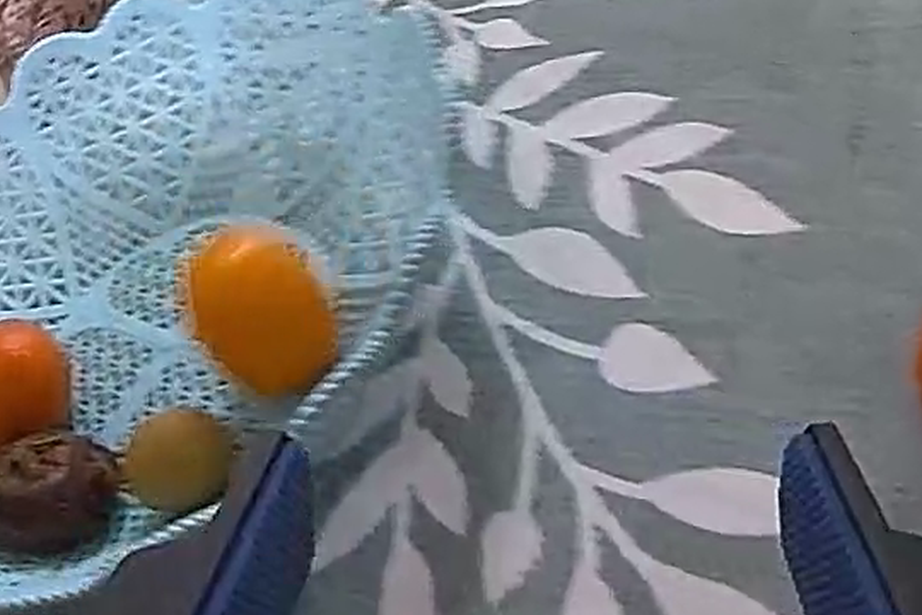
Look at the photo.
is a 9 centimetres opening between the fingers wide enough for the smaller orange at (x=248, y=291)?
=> yes
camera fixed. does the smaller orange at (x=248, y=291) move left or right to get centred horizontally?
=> right
